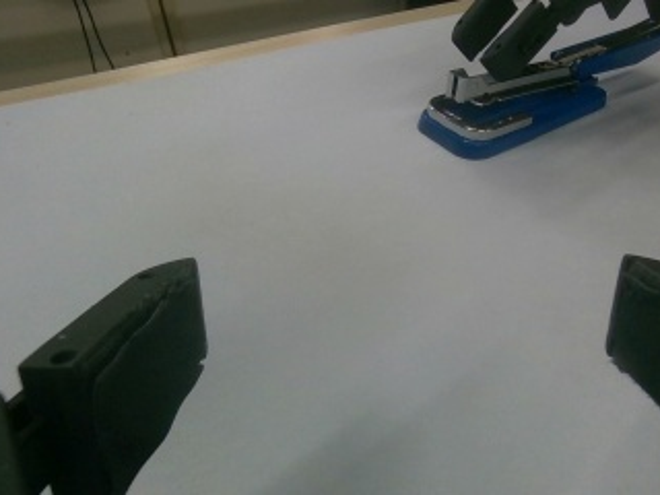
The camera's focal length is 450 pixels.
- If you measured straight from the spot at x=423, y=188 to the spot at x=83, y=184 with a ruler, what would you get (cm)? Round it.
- 19 cm
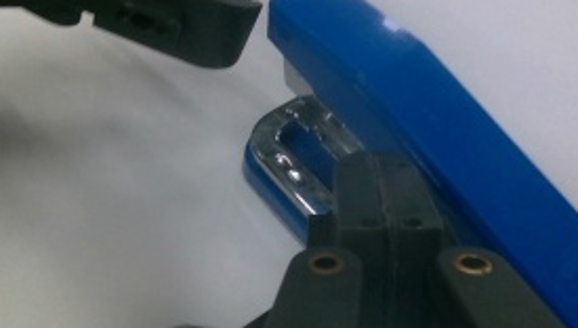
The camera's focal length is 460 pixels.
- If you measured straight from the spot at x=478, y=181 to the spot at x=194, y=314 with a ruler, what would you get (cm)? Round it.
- 9 cm
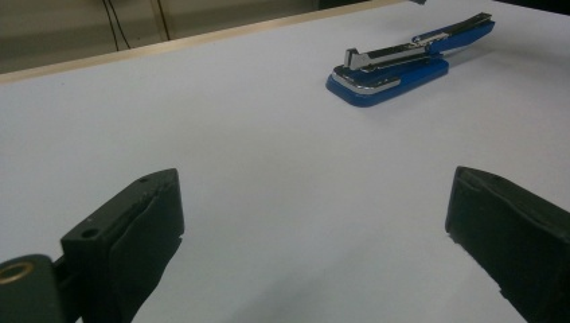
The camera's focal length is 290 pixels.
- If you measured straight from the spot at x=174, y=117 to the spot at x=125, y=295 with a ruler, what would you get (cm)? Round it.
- 21 cm
